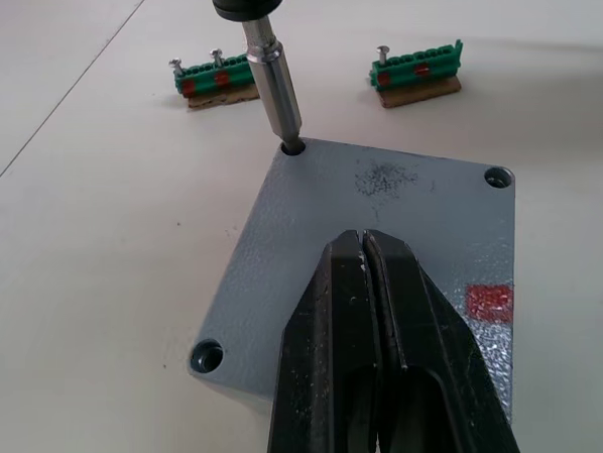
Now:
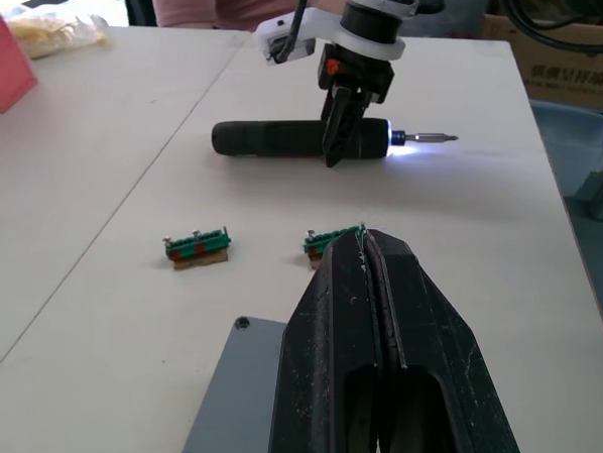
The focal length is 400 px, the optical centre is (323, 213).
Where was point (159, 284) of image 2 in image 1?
[171, 128]
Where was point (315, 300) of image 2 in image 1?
on the gripper
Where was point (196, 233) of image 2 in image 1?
[216, 54]
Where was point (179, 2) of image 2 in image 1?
out of view
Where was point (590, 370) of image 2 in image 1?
out of view
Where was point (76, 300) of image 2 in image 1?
[64, 148]
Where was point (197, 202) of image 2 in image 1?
[216, 31]
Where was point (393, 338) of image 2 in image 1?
on the gripper
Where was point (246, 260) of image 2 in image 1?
hidden
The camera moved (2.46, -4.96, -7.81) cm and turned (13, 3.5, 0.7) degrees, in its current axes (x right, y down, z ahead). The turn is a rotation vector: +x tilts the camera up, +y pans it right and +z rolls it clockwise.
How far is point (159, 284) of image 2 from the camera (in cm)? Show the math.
Match in image 1: (171, 128)
Lens distortion: small
With the camera's turn undone = (171, 128) rotated by (-13, -3.5, -0.7) degrees = (145, 221)
Shift in y = 221 − 284 = -63 px
Pixels from centre = 221 − 213 = 8 px
Depth = (focal length × move down − pixels from centre × move ahead) ÷ shift = (400 × (-4.96) − 8 × (-7.81)) ÷ (-63) = (-1984 − (-62.48)) ÷ (-63) = -1921.52 ÷ (-63) = 30.5 cm
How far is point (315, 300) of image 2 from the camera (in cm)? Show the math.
Match in image 1: it moves with the camera, so can't triangulate
Depth ≈ 7.4 cm
